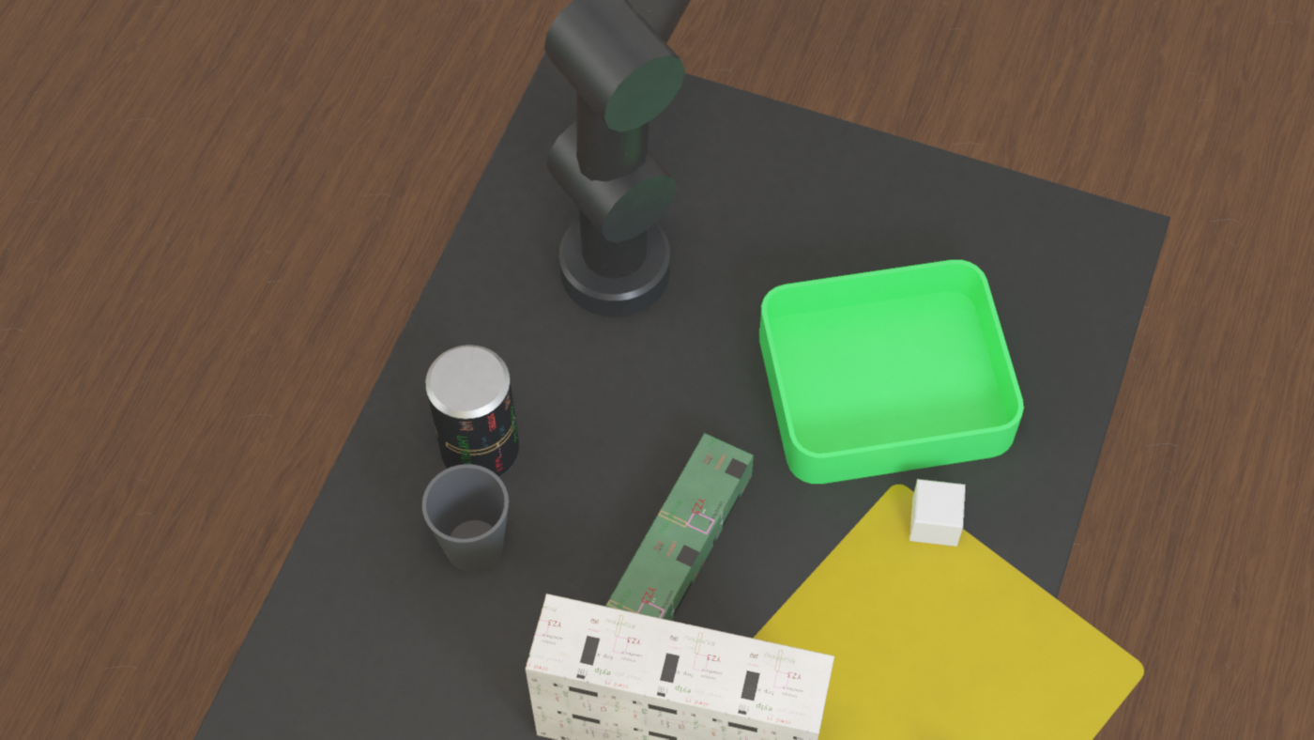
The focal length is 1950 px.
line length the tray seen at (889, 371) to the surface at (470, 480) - 1.2 ft.
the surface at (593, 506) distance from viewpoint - 5.3 ft.
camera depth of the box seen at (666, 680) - 4.5 ft.
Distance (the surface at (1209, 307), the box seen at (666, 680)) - 4.5 ft.
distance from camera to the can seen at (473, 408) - 5.0 ft.
